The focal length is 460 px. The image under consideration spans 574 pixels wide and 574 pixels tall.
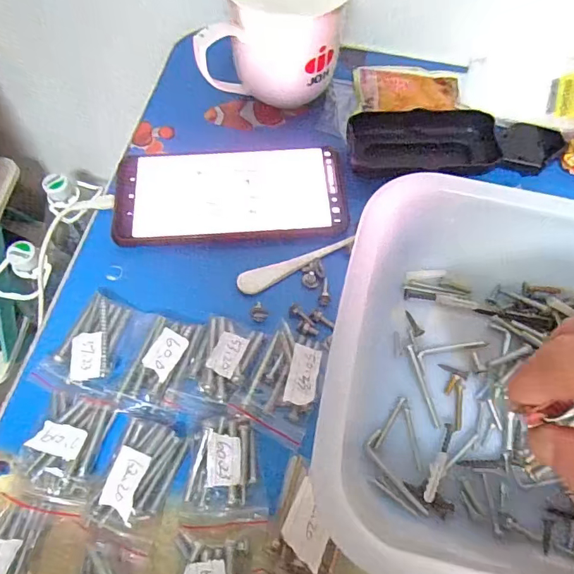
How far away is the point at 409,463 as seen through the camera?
0.264m

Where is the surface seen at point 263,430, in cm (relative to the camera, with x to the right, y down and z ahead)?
(-1.4, 8.3, 26.5)

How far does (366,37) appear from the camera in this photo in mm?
415

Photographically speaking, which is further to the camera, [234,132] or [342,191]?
[234,132]

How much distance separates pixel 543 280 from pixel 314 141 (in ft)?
0.647

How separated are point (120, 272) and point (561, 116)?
355 mm

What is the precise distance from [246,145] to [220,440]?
0.227 m

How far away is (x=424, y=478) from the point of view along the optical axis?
25.9 cm

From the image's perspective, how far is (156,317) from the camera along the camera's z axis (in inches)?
11.70

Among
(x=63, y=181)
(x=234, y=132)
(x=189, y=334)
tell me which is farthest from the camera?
(x=63, y=181)

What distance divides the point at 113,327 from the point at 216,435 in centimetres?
9.8

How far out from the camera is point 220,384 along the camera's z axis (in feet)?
0.900

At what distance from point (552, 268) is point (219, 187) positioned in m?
0.233

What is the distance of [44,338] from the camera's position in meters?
0.287

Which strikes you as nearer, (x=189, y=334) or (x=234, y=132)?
(x=189, y=334)

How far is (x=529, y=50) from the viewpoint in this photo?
392 millimetres

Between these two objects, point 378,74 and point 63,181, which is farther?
point 63,181

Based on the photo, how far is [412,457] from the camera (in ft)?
0.871

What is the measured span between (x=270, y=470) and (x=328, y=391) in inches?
2.93

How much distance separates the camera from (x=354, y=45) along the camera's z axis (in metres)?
0.415

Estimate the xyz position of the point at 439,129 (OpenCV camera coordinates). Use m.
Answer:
(0.116, -0.120, 0.348)

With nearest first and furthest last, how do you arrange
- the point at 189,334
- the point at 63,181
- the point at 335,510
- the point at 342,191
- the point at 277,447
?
1. the point at 335,510
2. the point at 277,447
3. the point at 189,334
4. the point at 342,191
5. the point at 63,181

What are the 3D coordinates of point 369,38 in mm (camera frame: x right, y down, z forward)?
(75, -225, 414)
